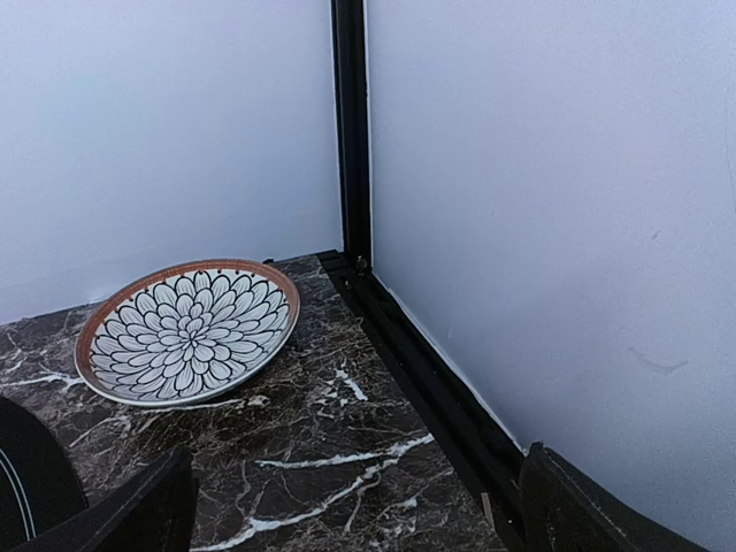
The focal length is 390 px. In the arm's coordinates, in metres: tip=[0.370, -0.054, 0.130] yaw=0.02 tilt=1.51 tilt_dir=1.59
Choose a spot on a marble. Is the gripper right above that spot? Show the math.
Marble: at (317, 459)
Where the gripper would land: below the image
Error right in the image ≈ -0.030 m
Error up in the image ≈ 0.092 m
Image right, in the arm's axes = (cos(yaw), sin(yaw)) = (cos(0.02), sin(0.02)) = (1.000, 0.020)
Image up, in the arm's axes = (-sin(yaw), cos(yaw)) = (-0.020, 1.000)
Move = error right * image right + error up * image up = -0.030 * (1.000, 0.020) + 0.092 * (-0.020, 1.000) = (-0.032, 0.091) m
Target = tip + move = (0.370, -0.054) + (-0.032, 0.091) = (0.338, 0.037) m
Length of the move = sqrt((-0.032)^2 + 0.091^2) = 0.096 m
Lined up (within 0.02 m)? 0.096 >= 0.02, so no
